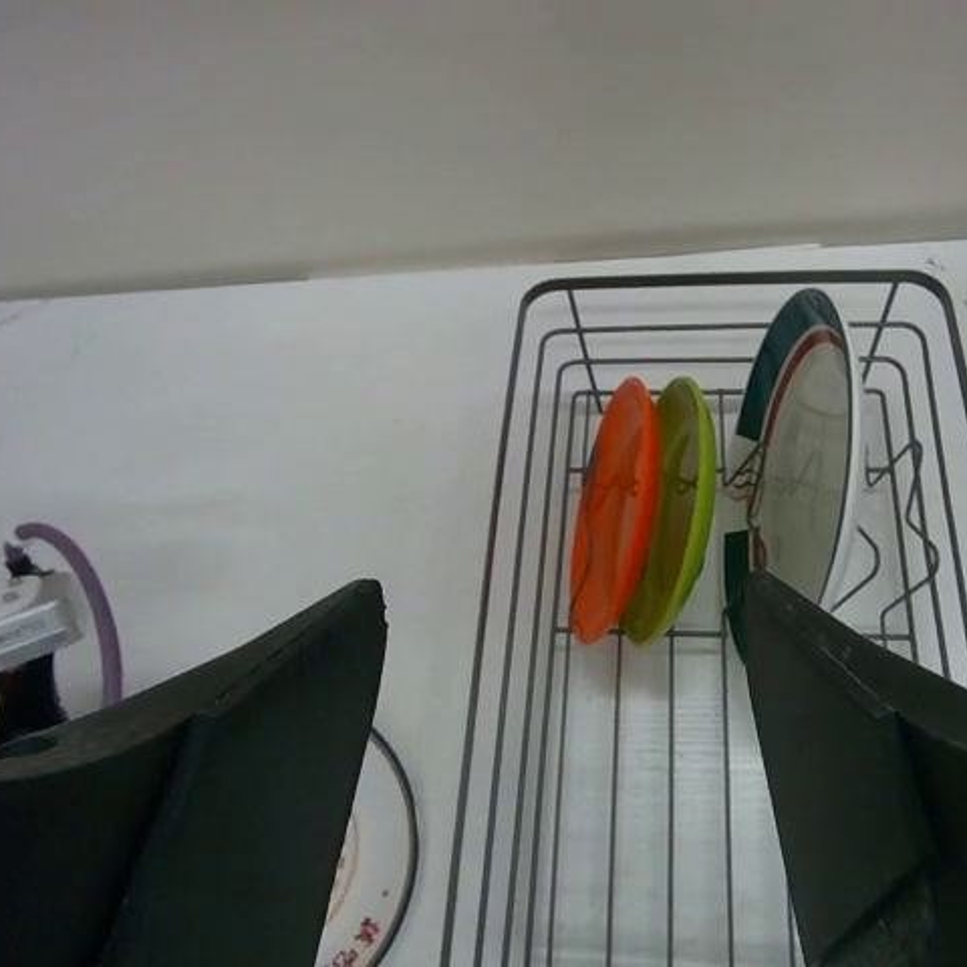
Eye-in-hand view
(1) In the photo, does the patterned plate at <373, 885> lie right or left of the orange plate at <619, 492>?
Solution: left
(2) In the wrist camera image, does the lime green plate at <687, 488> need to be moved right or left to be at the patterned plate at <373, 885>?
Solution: left
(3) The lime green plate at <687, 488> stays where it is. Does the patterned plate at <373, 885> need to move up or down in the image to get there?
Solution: up
